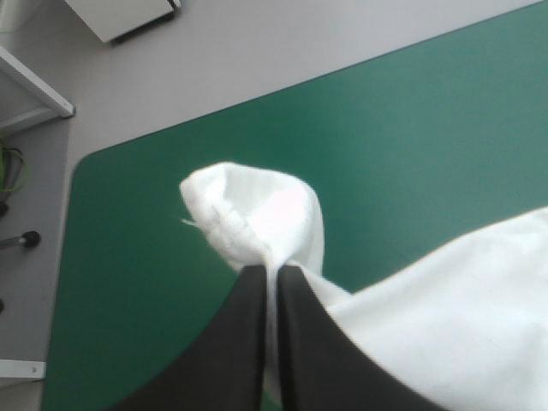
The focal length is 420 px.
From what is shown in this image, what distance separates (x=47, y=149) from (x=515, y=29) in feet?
6.55

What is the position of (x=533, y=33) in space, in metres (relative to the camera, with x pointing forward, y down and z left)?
(0.469, -0.165, -0.289)

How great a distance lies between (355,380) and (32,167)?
7.227 feet

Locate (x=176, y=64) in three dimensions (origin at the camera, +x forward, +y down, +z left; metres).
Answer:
(1.954, -0.552, 0.430)

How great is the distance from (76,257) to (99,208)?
0.07 meters

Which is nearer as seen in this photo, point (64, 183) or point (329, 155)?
point (329, 155)

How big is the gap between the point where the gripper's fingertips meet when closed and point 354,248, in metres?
0.32

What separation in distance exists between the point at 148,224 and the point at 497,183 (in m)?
0.39

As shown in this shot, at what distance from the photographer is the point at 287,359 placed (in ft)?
0.28

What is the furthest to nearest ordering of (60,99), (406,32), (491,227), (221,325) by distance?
(60,99)
(406,32)
(491,227)
(221,325)

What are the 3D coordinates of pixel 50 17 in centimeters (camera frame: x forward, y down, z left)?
(251.9, -98.4, 129.1)

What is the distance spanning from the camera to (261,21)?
1854 millimetres

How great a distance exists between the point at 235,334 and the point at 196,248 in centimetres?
41.3

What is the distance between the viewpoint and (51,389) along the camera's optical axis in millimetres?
465

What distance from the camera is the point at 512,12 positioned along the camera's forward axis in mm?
491

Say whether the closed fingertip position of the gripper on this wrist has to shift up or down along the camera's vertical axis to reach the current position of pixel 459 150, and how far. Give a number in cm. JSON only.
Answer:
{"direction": "up", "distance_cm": 6.7}

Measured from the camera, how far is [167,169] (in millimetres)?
556

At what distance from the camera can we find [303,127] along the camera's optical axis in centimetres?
51.4

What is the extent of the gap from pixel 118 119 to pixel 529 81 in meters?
1.76

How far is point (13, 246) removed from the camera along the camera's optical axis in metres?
1.79

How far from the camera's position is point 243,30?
6.163 feet

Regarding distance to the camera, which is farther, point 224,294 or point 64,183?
point 64,183

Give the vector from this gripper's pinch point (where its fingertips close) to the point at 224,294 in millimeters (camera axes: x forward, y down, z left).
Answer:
(327, 84, 50)

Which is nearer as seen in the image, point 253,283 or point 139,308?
point 253,283

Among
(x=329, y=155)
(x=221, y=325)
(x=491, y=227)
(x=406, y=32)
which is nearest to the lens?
(x=221, y=325)

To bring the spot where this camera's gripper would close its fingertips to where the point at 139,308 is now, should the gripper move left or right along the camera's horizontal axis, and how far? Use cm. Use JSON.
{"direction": "left", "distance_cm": 14.8}

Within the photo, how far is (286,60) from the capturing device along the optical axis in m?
1.70
